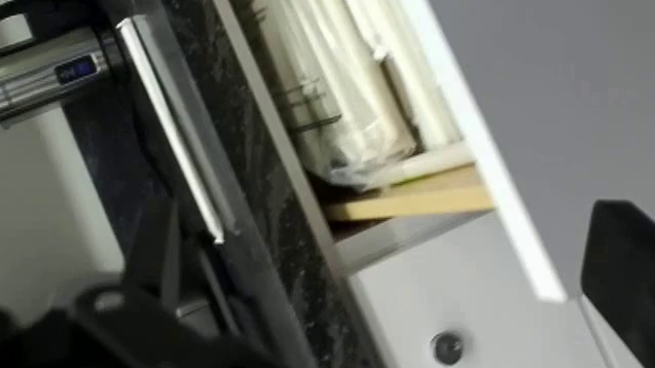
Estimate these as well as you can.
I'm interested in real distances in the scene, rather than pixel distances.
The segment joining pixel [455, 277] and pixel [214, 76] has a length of 220 millimetres.
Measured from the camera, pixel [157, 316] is 111 millimetres away.
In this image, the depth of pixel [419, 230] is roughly 506 millimetres.
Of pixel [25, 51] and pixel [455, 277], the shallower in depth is pixel [455, 277].
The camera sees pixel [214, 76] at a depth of 528 millimetres.
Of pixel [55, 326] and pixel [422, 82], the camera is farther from pixel [422, 82].
